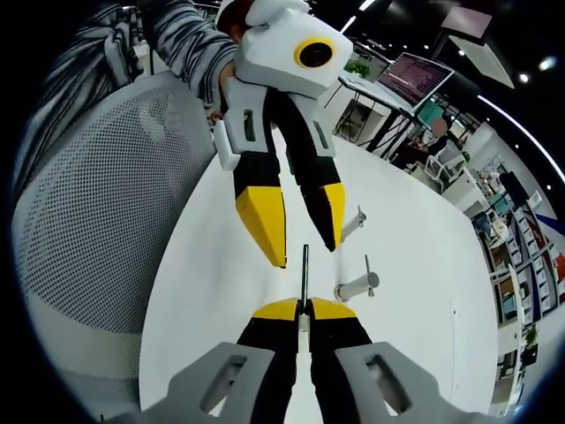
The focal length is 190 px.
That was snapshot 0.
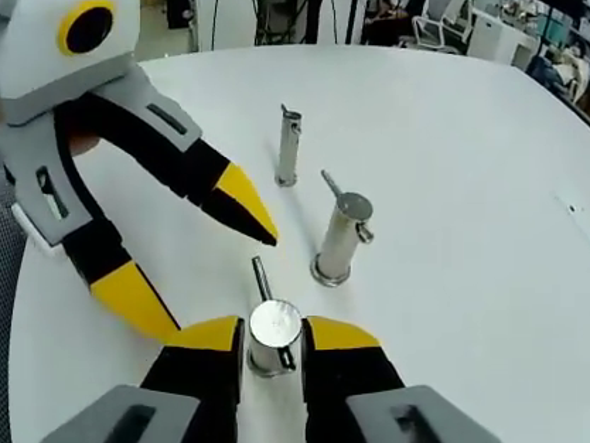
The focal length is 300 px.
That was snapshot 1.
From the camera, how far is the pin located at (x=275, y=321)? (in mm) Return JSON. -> {"result_mm": 112}
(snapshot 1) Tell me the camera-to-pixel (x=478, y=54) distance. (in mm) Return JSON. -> {"result_mm": 2421}
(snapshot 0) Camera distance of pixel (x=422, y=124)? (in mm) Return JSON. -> {"result_mm": 1248}
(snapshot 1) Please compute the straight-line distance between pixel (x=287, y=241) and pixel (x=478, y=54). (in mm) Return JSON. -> {"result_mm": 3480}
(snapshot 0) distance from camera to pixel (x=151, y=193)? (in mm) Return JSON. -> {"result_mm": 186}
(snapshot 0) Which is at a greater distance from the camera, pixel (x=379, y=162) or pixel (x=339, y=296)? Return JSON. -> {"result": "pixel (x=379, y=162)"}
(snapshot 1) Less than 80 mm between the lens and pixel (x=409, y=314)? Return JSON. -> {"result": false}
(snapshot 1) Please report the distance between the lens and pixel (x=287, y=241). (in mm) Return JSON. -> {"result_mm": 210}
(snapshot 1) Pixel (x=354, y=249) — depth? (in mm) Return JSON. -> {"result_mm": 165}
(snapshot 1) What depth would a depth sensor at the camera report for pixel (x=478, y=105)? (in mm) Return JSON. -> {"result_mm": 412}
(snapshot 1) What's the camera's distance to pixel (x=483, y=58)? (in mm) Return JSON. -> {"result_mm": 2393}
